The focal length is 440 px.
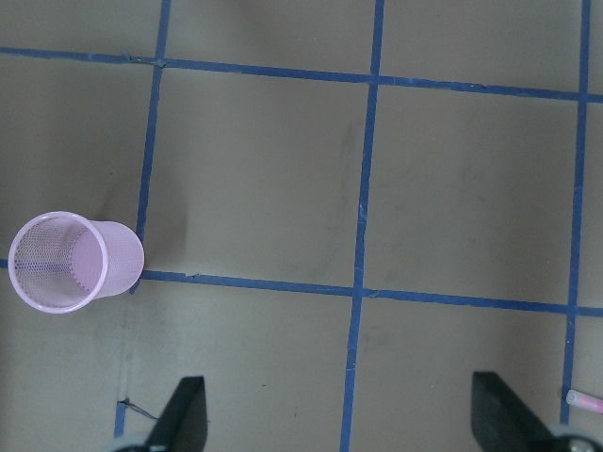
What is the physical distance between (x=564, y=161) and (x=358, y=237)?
24.7 cm

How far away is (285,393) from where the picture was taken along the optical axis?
479mm

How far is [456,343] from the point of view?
1.580 ft

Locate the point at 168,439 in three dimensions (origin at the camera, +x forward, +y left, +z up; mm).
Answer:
(110, 34, -54)

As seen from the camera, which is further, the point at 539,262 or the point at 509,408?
the point at 539,262

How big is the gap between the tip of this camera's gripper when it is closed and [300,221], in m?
0.333

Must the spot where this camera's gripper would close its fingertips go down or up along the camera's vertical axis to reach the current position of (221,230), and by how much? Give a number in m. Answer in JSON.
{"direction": "up", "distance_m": 0.053}

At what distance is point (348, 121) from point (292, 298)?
0.207m

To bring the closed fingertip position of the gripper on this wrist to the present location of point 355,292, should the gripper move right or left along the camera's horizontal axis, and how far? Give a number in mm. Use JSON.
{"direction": "right", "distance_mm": 46}

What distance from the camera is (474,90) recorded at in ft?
1.618

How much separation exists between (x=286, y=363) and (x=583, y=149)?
40.8cm

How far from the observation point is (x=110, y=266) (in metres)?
0.394

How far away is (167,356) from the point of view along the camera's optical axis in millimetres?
481

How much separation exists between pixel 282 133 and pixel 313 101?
5.0cm

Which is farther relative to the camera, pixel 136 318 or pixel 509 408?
pixel 136 318

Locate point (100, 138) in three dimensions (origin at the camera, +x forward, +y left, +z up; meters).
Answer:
(0.490, 0.227, 0.098)

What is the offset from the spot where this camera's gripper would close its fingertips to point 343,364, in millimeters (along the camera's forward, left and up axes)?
(320, -32, -95)

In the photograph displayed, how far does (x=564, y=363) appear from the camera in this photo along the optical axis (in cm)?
48.1

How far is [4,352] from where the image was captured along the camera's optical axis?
0.480m

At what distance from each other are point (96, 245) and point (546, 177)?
0.505 meters

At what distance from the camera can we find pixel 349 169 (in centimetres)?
48.9

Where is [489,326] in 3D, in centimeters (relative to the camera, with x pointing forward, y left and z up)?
(48.2, -20.5, -11.0)

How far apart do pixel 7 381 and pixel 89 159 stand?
261 millimetres

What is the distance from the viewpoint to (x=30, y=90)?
49.2cm
